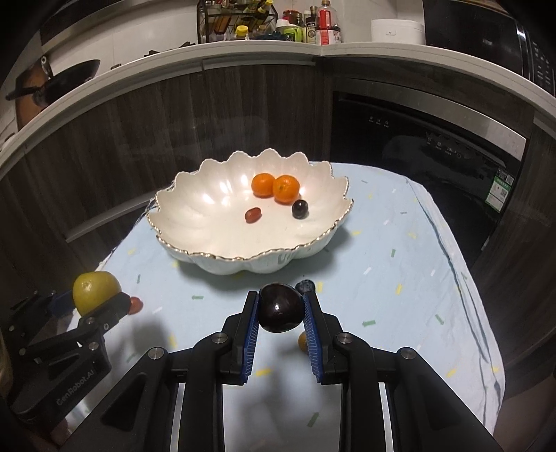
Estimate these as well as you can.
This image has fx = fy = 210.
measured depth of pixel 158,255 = 28.4 centimeters
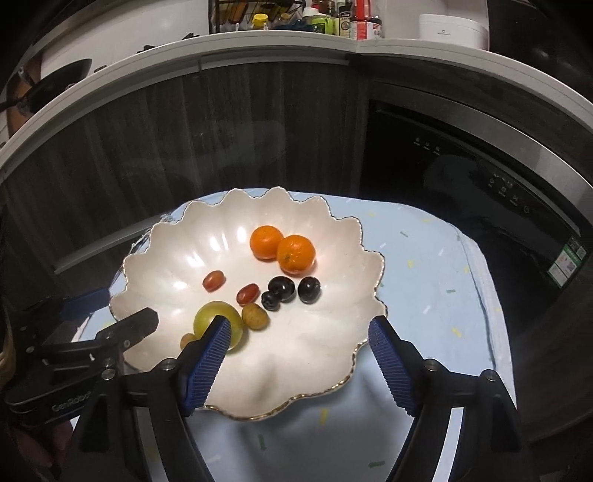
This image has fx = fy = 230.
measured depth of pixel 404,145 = 44.7 centimeters
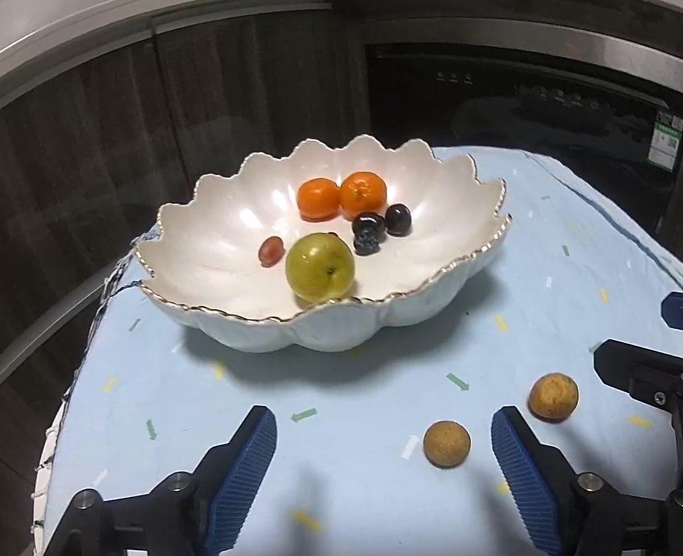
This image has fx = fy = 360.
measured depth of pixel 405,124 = 67.0 centimeters
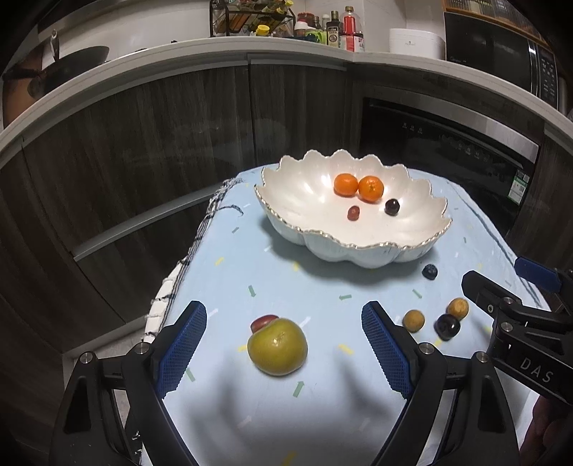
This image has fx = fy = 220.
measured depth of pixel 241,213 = 35.4 centimeters
